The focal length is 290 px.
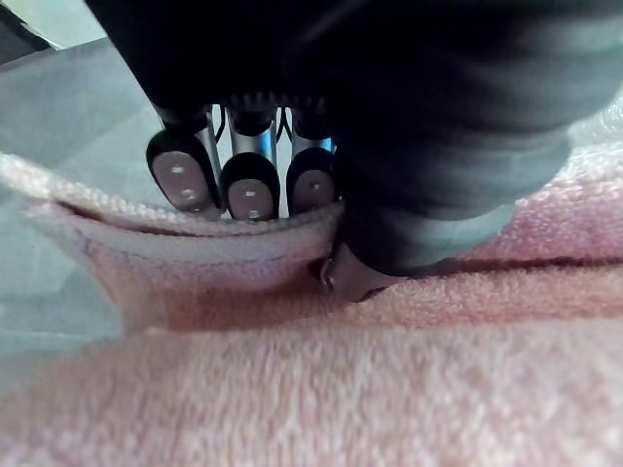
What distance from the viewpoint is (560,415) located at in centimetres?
11.0

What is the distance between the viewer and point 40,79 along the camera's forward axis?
15.9cm

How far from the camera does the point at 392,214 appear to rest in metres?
0.073

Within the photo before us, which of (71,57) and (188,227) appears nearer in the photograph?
(188,227)

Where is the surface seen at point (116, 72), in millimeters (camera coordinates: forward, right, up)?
(157, -107, 90)

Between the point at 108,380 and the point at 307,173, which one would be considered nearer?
the point at 307,173

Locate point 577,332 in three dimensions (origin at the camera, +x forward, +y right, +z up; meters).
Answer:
(0.123, 0.110, -0.038)

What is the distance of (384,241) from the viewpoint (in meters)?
0.080

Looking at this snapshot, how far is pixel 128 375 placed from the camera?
13.1cm

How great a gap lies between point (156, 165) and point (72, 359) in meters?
0.116

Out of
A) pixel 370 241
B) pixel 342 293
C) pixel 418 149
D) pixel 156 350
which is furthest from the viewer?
pixel 156 350

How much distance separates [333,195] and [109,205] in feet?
0.306

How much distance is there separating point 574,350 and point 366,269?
0.331ft

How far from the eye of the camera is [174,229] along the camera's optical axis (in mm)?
120

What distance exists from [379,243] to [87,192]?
122mm

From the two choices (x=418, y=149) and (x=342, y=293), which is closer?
(x=418, y=149)

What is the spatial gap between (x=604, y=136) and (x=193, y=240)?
184mm

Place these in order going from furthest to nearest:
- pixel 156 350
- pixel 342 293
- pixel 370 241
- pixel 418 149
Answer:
pixel 156 350 > pixel 342 293 > pixel 370 241 > pixel 418 149

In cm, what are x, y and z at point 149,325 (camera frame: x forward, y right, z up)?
(14.3, -8.2, -4.1)

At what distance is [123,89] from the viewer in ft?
0.518

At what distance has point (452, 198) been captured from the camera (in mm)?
62

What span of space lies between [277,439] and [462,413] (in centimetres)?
7.2

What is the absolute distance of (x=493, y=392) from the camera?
115 millimetres
